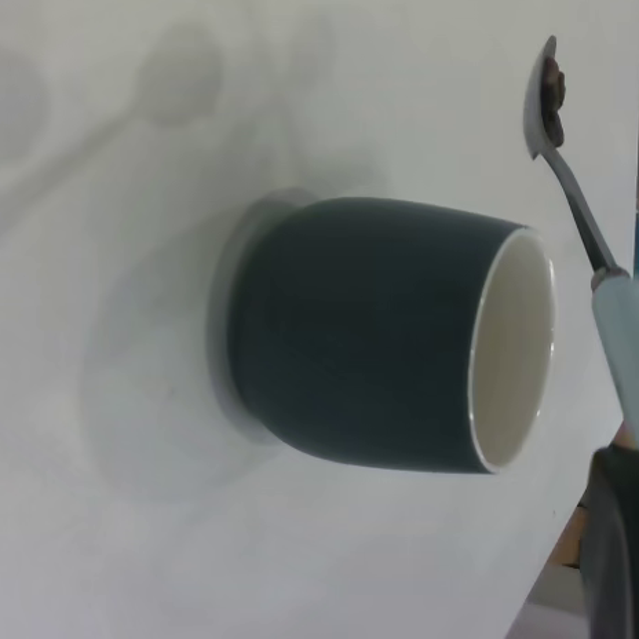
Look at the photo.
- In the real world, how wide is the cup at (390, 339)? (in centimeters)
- 11.8 centimeters.
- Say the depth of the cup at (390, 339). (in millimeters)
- 251 millimeters.
